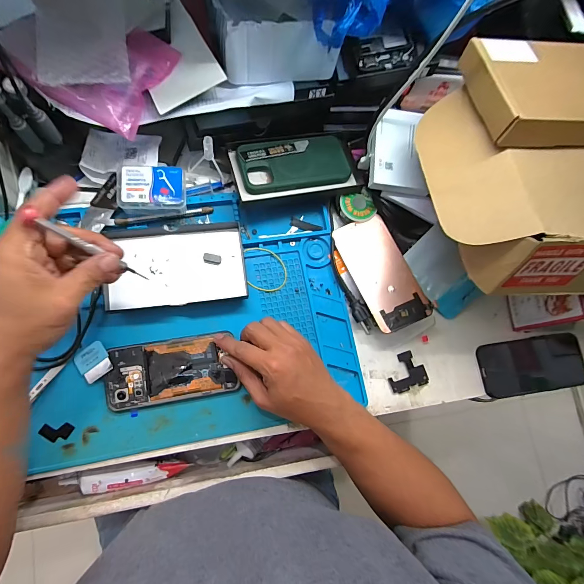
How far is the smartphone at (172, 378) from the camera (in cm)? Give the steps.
Opposite edges: (105, 399), (237, 377)
Real size across the line of sight ≈ 16.6 cm
Apparent size = sqrt((237 - 105)^2 + (399 - 377)^2) = 134 px
Focal length ≈ 310 px
Depth = focal length * real size / apparent size = 310 * 16.6 / 134 = 38.4 cm
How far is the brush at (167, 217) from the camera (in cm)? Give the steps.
Opposite edges: (113, 223), (213, 209)
Real size across the line of sight ≈ 13.5 cm
Apparent size = sqrt((213 - 113)^2 + (223 - 209)^2) = 101 px
Depth = focal length * real size / apparent size = 310 * 13.5 / 101 = 41.4 cm
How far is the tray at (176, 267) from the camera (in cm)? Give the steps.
Opposite edges: (103, 288), (245, 272)
Real size across the line of sight ≈ 18.4 cm
Apparent size = sqrt((245 - 103)^2 + (288 - 272)^2) = 143 px
Depth = focal length * real size / apparent size = 310 * 18.4 / 143 = 39.9 cm
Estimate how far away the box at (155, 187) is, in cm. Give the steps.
Opposite edges: (117, 190), (185, 190)
Real size across the line of sight ≈ 9.0 cm
Apparent size = 185 - 117 = 68 px
Depth = focal length * real size / apparent size = 310 * 9.0 / 68 = 41.0 cm
